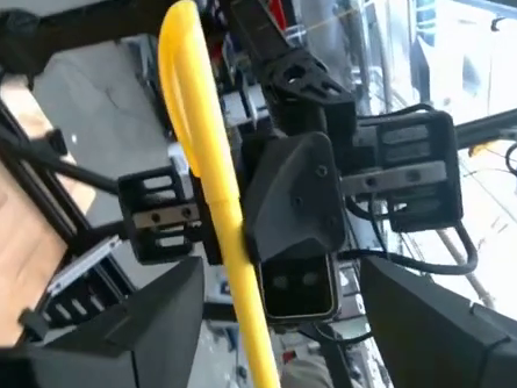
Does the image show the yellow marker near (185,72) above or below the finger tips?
above
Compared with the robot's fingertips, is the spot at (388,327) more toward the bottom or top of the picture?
bottom
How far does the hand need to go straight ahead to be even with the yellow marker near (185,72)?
roughly 27 millimetres
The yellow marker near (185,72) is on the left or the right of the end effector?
left
